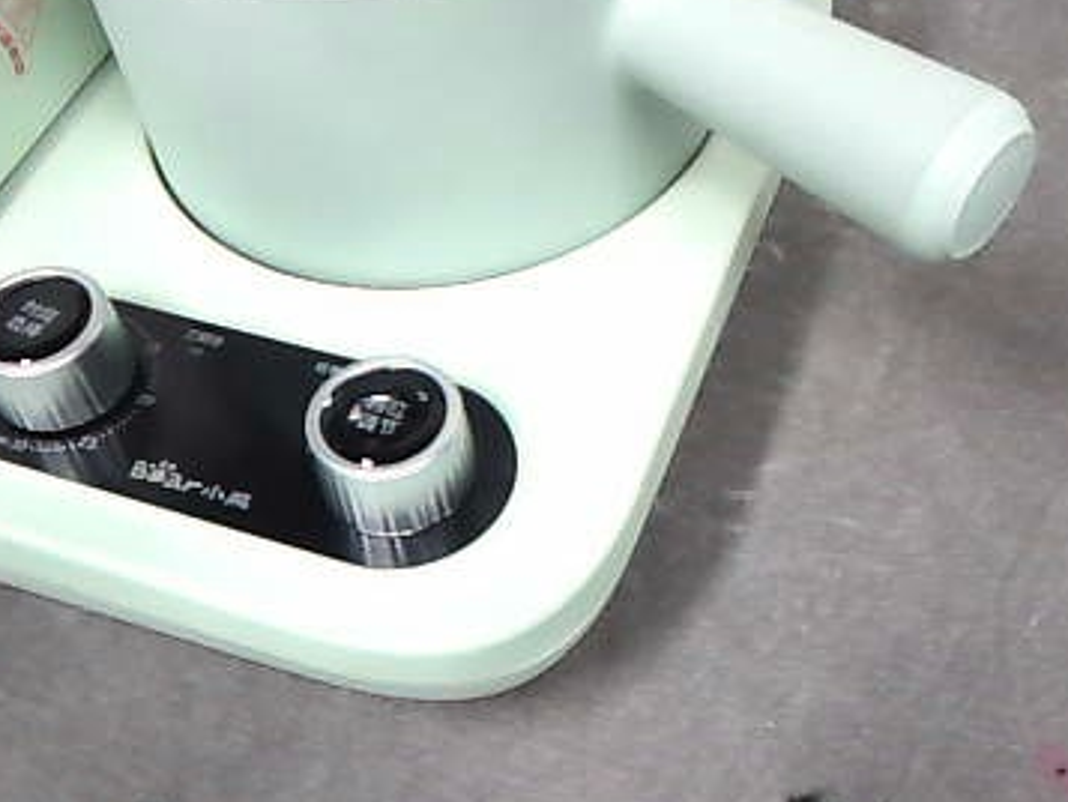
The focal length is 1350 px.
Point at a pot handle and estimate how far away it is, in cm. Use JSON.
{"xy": [878, 127], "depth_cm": 24.3}
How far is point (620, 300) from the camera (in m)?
0.313
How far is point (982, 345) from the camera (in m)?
0.363
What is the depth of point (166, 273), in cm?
33.4
